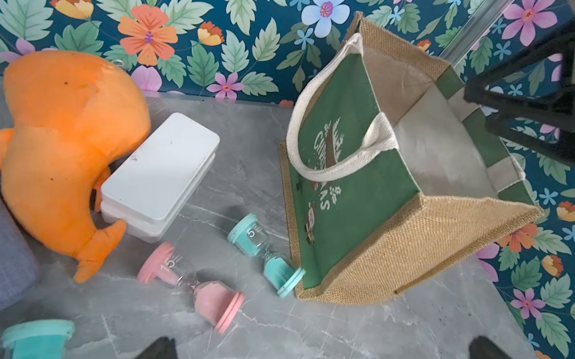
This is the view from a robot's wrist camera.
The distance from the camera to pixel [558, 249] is 51.3 centimetres.
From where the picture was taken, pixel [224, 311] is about 32.2 centimetres away.
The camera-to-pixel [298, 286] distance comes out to 39.5 centimetres.
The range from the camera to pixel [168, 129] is 38.6 centimetres.
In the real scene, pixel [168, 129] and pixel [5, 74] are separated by 14.5 centimetres, point to point.
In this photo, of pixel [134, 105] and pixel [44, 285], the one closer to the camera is pixel [44, 285].
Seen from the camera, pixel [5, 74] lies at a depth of 33.0 centimetres.
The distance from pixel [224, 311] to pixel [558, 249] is 62.2 centimetres.
